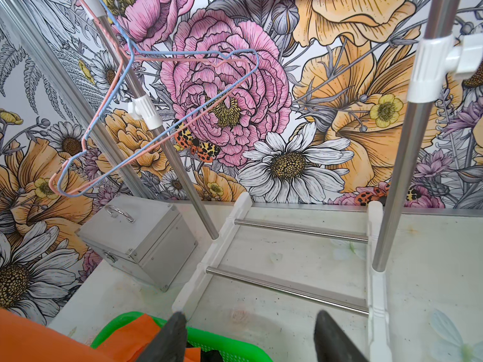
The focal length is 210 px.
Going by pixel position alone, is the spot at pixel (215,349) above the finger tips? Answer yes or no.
No.
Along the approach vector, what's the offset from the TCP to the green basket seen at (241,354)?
14.1 cm.
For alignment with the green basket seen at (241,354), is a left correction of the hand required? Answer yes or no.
Yes.
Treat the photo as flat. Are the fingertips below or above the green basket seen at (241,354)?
Above.
